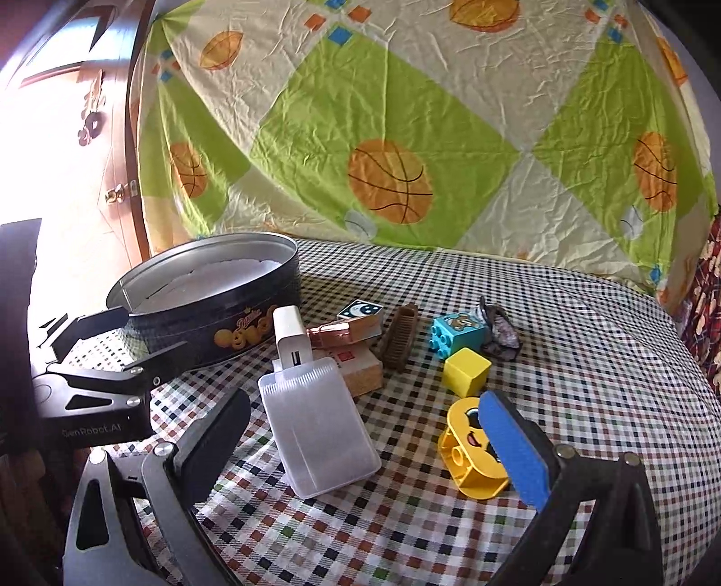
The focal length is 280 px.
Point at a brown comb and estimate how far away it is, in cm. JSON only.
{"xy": [396, 342], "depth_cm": 24.8}
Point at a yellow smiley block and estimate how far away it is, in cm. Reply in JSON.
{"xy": [469, 456], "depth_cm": 12.6}
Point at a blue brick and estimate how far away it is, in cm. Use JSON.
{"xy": [454, 332], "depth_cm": 22.9}
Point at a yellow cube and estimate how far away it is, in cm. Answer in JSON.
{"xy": [467, 369], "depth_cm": 19.8}
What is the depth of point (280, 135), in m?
0.449
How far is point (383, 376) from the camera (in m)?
0.228
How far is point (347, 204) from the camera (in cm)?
50.7
